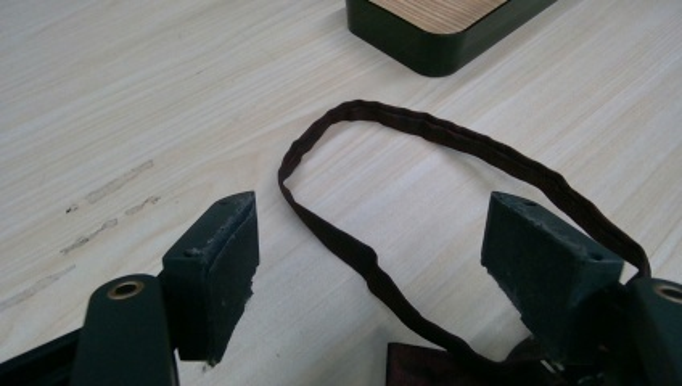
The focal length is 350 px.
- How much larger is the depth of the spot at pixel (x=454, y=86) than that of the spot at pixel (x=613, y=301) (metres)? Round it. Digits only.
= 0.15
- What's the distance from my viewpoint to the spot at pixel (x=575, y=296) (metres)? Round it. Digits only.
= 0.07
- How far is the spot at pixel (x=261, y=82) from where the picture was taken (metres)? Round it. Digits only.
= 0.23
